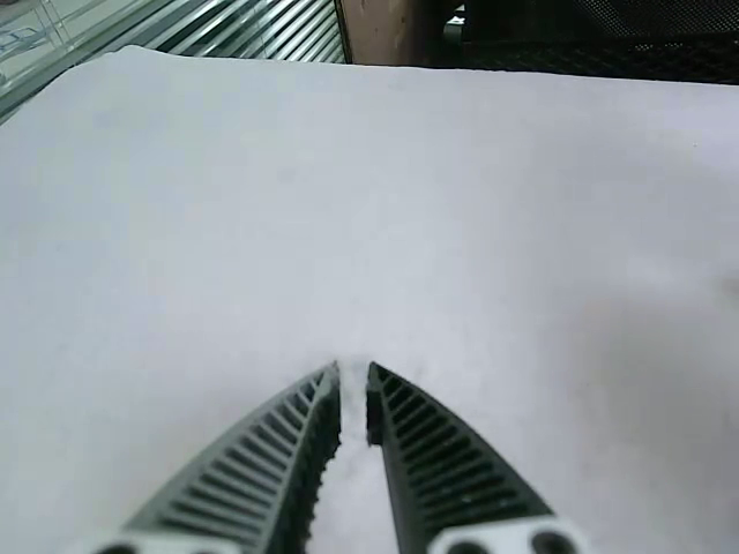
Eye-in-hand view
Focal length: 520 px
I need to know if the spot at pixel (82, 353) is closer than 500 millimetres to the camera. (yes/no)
Yes.
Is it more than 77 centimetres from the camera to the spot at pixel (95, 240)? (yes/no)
No.
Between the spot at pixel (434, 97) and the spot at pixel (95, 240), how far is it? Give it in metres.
Roughly 0.262 metres.
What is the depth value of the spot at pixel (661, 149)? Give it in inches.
Roughly 13.0 inches.
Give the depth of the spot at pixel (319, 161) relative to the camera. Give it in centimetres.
Roughly 35.9 centimetres.
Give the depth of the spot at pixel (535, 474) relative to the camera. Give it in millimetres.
Roughly 198 millimetres.
